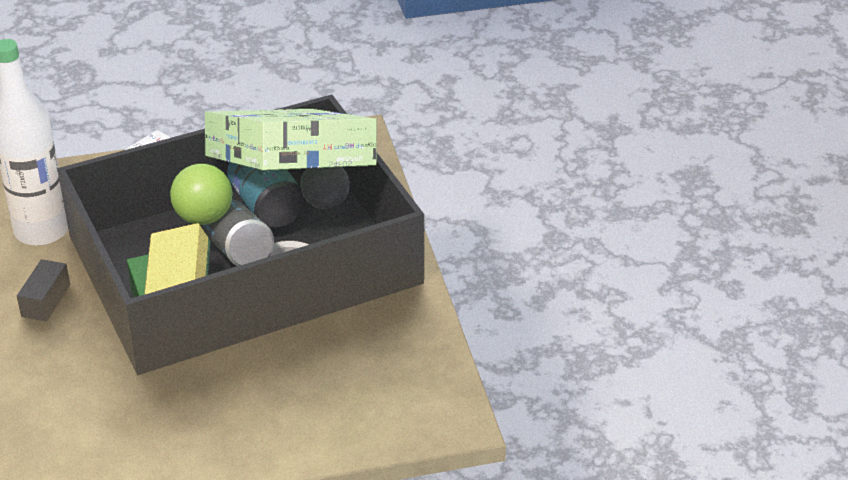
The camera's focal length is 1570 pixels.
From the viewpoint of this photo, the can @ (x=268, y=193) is two hundred ten centimetres away.
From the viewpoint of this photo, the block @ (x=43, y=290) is two hundred three centimetres away.
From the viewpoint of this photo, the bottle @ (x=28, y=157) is two hundred six centimetres away.
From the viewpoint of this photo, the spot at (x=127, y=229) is two hundred eighteen centimetres away.
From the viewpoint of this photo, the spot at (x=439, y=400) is one hundred ninety-three centimetres away.
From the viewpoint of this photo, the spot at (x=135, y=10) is three hundred eighty-one centimetres away.
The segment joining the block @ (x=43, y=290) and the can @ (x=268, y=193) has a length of thirty-two centimetres.
